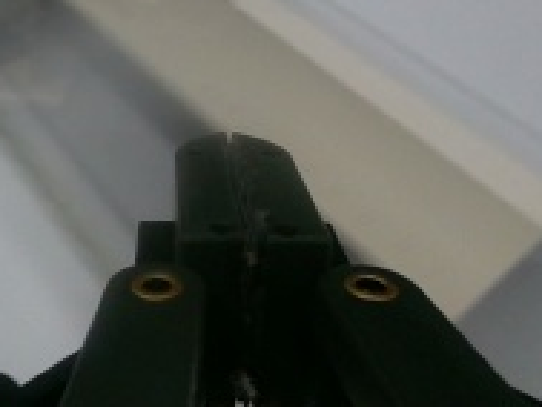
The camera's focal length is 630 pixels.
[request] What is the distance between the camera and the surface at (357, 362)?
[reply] 6.6cm
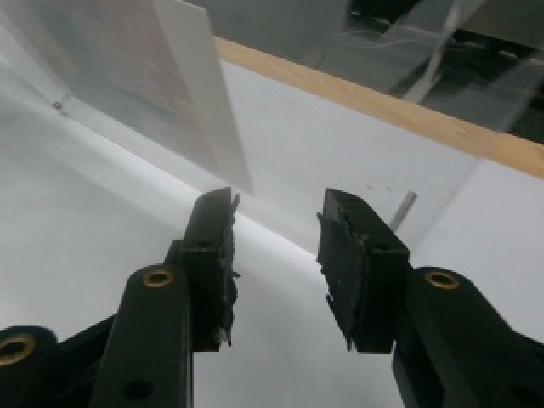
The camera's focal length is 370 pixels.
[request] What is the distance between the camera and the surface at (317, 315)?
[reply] 22.6cm
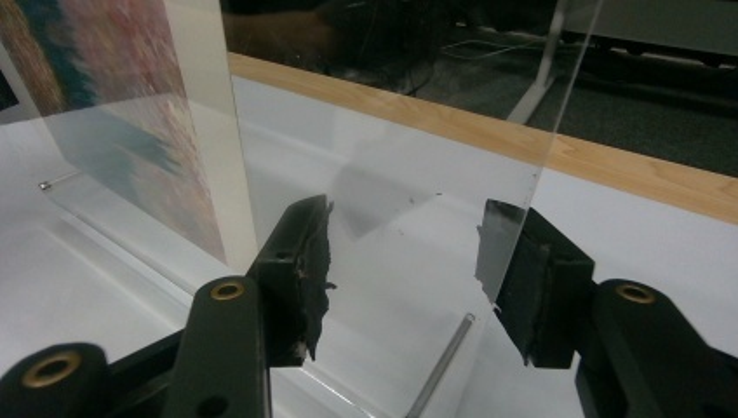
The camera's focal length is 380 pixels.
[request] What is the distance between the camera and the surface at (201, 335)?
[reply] 6.0cm
